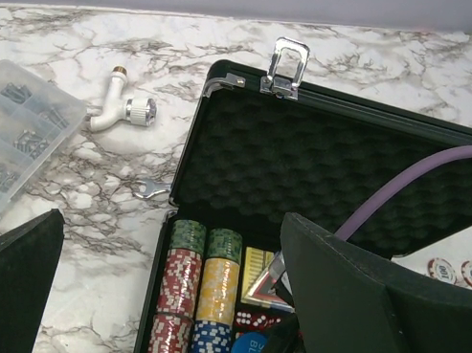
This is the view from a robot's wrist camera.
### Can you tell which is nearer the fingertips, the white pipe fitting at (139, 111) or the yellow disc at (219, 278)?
The yellow disc.

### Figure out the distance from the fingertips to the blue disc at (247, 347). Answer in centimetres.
Around 28.7 cm.

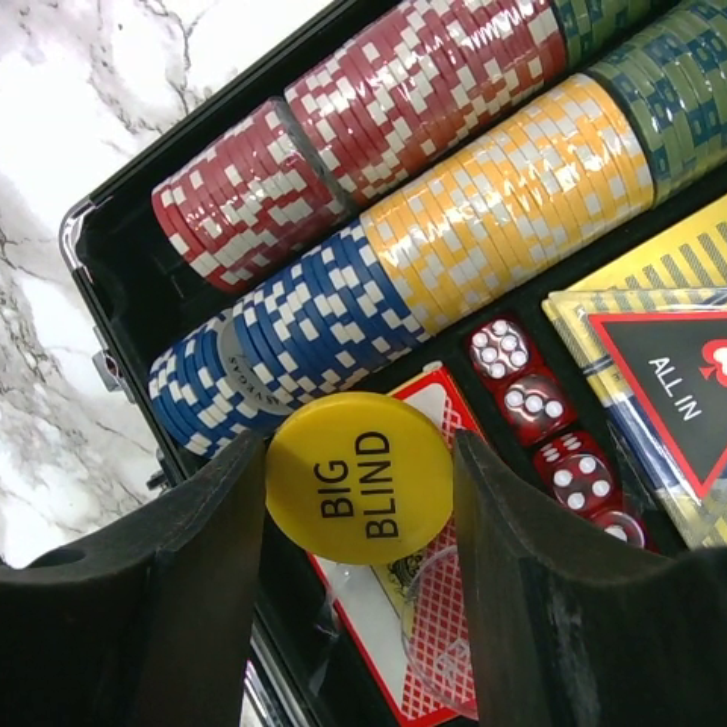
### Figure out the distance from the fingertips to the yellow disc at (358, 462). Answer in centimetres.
Around 0.5 cm.

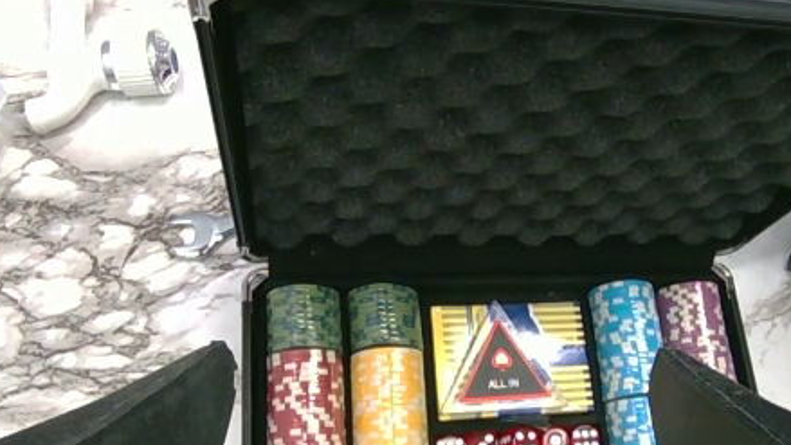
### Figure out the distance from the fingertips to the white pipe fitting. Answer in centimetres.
Around 37.4 cm.

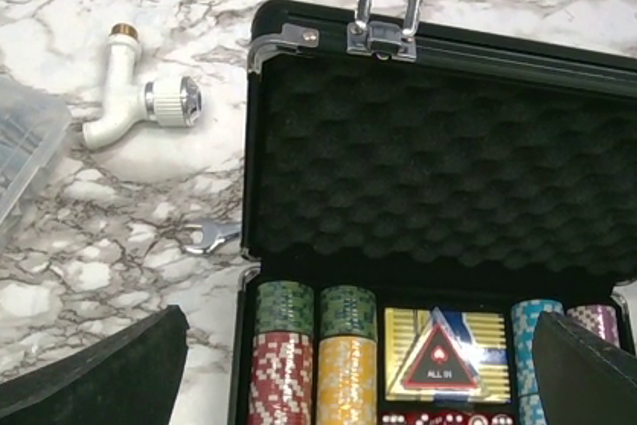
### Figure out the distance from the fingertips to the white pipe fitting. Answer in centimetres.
Around 36.2 cm.

